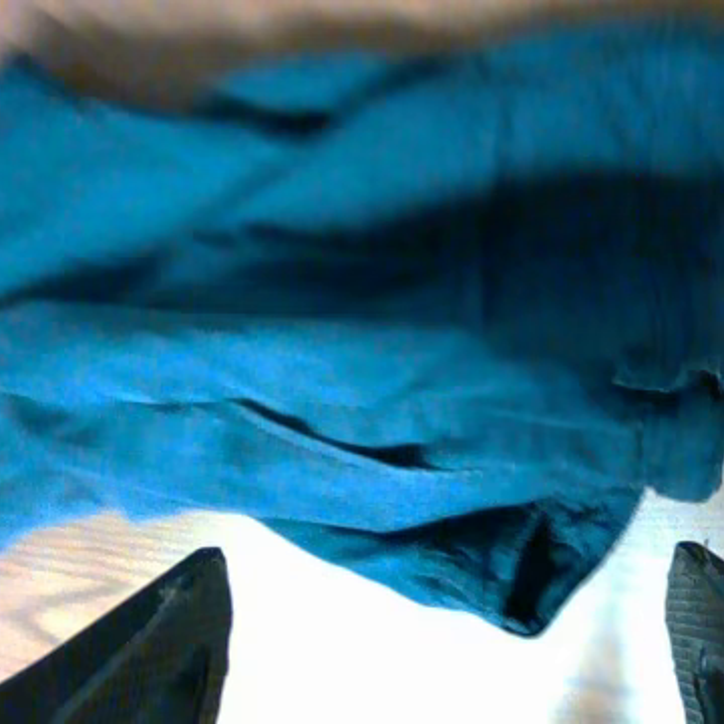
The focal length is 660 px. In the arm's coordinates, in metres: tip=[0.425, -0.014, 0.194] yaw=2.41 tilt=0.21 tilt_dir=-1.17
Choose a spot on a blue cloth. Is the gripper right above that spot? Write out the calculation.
Blue cloth: at (336, 304)
Going straight down, the gripper lands at: (518, 350)
Error right in the picture ≈ -0.072 m
Error up in the picture ≈ 0.001 m
Picture right, in the arm's axes = (cos(yaw), sin(yaw)) = (cos(2.41), sin(2.41)) = (-0.744, 0.668)
Picture up, in the arm's axes = (-sin(yaw), cos(yaw)) = (-0.668, -0.744)
Move = error right · picture right + error up · picture up = -0.072 · (-0.744, 0.668) + 0.001 · (-0.668, -0.744) = (0.053, -0.049) m
Target = tip + move = (0.425, -0.014) + (0.053, -0.049) = (0.478, -0.063) m
Distance to move = √(0.053² + (-0.049)²) = 0.072 m
Lined up (within 0.02 m)? 0.072 ≥ 0.02, so no
